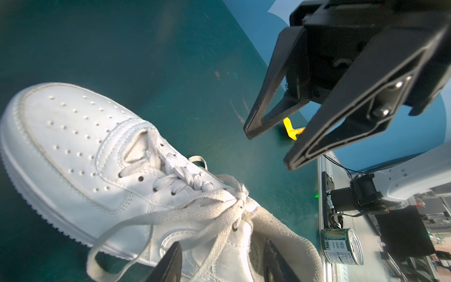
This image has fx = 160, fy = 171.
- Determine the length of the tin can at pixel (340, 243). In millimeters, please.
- It comes to about 102 mm.
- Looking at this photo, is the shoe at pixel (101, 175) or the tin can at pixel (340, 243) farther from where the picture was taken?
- Looks like the tin can.
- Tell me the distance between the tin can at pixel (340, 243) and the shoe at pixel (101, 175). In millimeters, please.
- Estimated: 472 mm.
